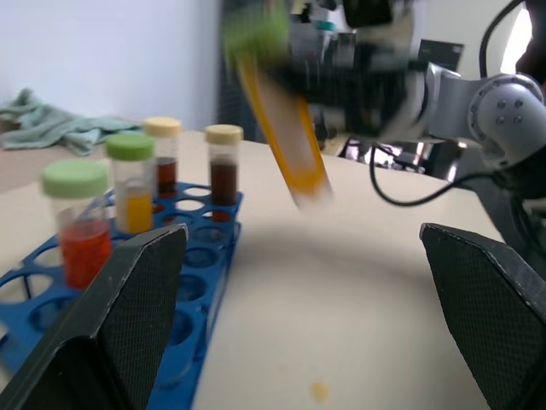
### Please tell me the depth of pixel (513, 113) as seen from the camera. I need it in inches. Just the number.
9.6

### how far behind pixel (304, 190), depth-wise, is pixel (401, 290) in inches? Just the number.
3.5

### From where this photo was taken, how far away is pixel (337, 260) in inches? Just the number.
13.5

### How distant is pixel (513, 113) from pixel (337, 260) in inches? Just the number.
7.7

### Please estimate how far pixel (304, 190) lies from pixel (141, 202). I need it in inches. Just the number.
5.1

